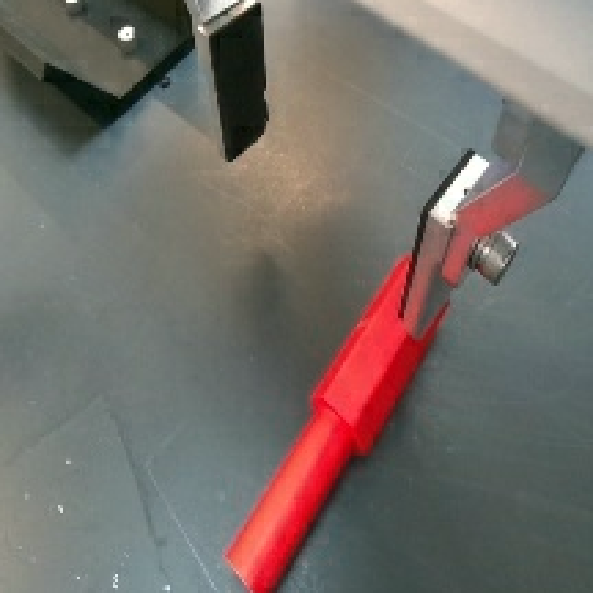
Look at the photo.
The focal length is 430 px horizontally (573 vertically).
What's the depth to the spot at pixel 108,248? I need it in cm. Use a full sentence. The spot at pixel 108,248 has a depth from the camera of 18.8 cm.
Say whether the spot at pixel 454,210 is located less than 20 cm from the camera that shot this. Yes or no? Yes
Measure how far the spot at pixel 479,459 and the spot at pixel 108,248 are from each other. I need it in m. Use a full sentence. The actual distance between the spot at pixel 479,459 and the spot at pixel 108,248 is close to 0.162 m.
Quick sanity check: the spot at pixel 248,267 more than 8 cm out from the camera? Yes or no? Yes
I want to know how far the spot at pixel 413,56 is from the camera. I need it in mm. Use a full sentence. The distance between the lens and the spot at pixel 413,56 is 233 mm.
